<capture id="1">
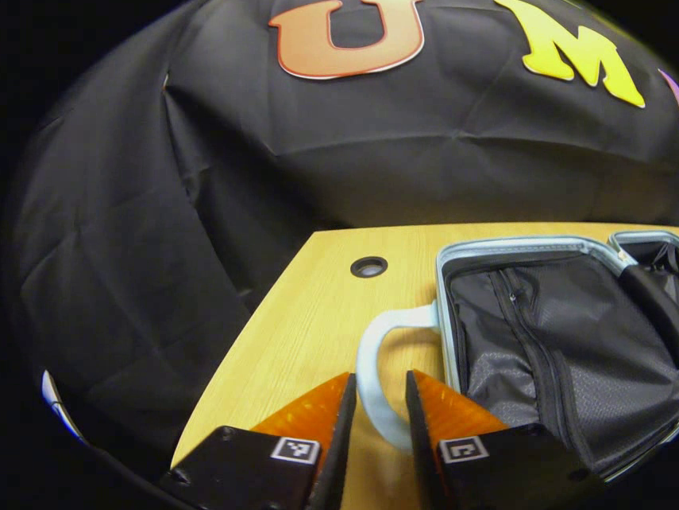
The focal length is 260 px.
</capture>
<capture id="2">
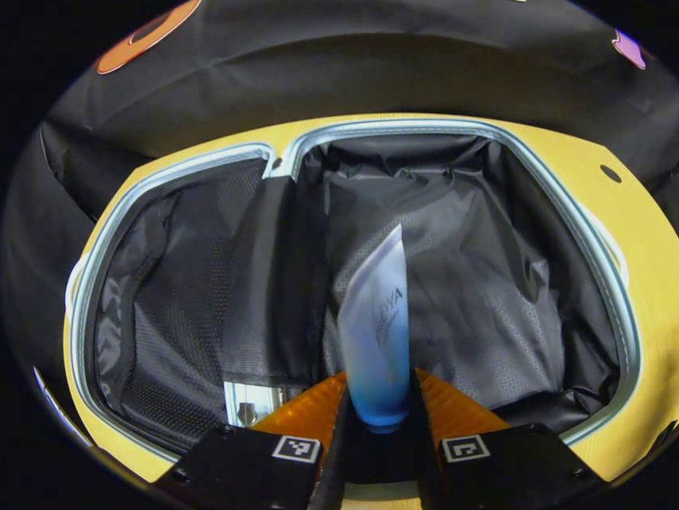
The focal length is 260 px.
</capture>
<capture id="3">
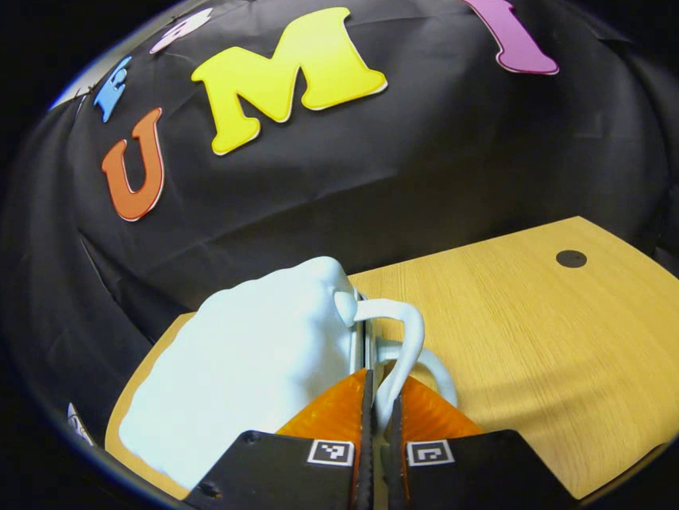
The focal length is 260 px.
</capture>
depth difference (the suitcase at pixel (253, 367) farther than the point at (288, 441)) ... 2.9 in
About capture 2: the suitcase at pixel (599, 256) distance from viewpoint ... 3.8 in
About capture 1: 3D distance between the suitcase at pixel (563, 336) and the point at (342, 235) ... 15.1 in
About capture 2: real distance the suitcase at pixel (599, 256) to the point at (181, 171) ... 14.5 in
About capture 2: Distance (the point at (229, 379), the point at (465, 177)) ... 10.9 in
